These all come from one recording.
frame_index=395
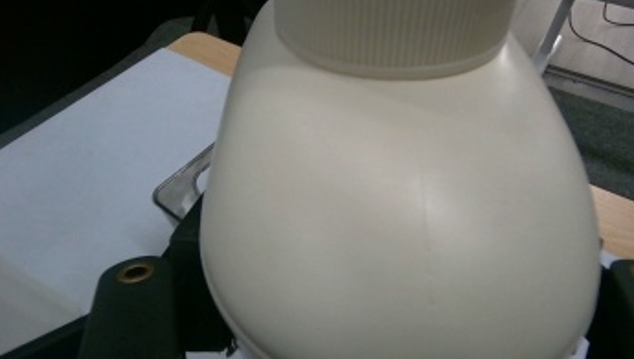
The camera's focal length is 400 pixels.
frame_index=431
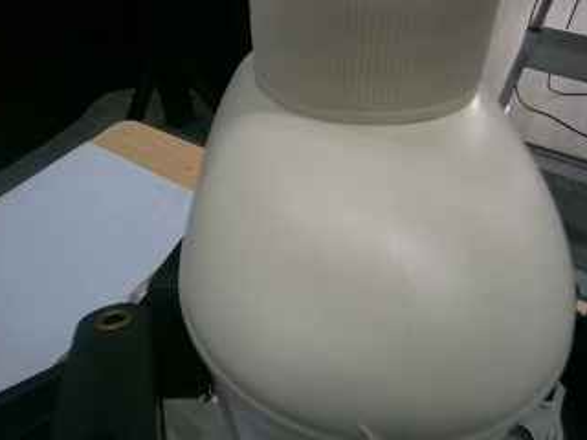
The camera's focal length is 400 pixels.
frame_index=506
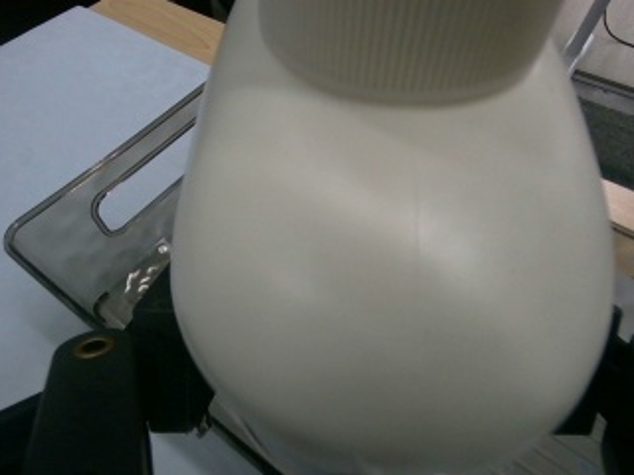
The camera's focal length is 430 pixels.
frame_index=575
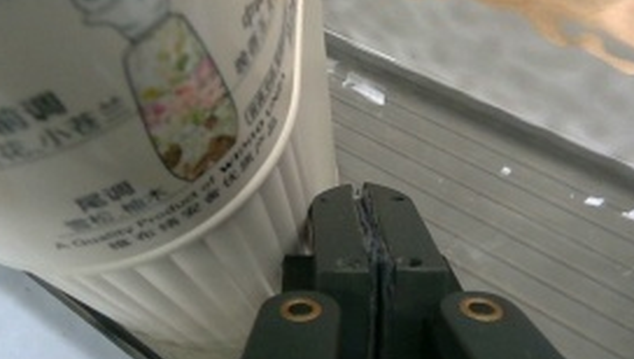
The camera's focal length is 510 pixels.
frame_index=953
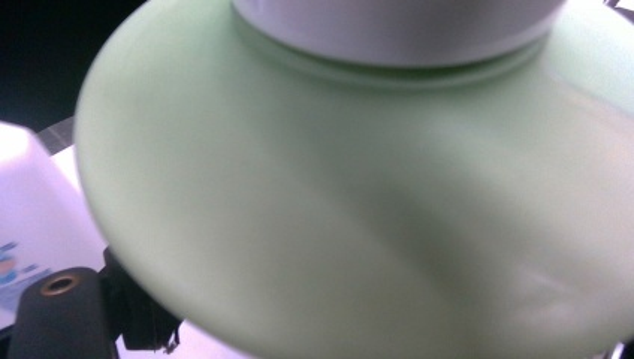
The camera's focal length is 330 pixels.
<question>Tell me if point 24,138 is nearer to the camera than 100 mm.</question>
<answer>No.</answer>
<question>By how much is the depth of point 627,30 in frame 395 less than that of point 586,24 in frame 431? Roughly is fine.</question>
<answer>306 mm.</answer>
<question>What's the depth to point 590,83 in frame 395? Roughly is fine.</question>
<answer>About 1413 mm.</answer>
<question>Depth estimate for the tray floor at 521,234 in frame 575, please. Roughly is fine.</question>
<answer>About 182 mm.</answer>
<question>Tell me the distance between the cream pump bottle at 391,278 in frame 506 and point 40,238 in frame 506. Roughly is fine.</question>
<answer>About 166 mm.</answer>
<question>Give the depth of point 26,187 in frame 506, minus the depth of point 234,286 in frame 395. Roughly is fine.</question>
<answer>216 mm.</answer>
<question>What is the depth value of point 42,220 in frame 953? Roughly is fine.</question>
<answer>About 168 mm.</answer>
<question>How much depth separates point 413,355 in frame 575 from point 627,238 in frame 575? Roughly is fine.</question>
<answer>About 101 mm.</answer>
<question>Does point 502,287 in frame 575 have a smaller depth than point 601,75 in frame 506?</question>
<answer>Yes.</answer>
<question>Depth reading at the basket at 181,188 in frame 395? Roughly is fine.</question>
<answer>About 312 mm.</answer>
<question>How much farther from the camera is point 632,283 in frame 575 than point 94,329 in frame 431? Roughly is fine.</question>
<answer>100 mm.</answer>
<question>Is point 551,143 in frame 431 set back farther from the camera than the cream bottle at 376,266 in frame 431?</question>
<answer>Yes.</answer>
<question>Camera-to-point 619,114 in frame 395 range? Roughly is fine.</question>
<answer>About 1313 mm.</answer>
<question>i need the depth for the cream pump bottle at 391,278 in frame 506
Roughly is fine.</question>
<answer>About 58 mm.</answer>
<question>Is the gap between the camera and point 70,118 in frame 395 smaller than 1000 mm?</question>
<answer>Yes.</answer>
